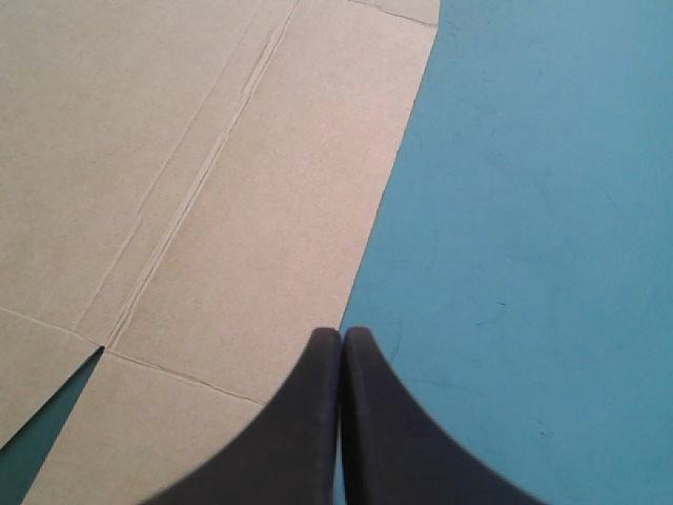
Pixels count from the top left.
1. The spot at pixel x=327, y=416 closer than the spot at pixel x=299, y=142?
Yes.
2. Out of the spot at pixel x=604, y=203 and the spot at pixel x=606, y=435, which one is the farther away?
spot at pixel x=604, y=203
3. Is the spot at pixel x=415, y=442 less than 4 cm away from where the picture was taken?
No.
